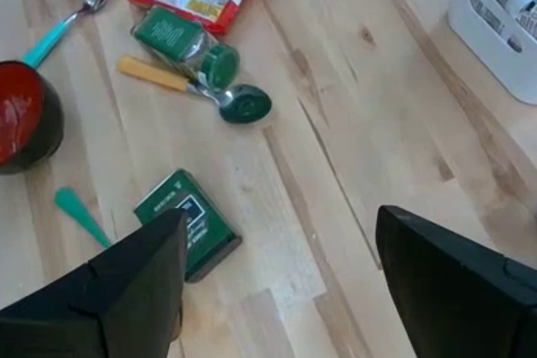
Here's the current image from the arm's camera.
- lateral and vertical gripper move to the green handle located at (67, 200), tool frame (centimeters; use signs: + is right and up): (-19.5, -13.3)
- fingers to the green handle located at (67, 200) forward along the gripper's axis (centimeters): 28.5
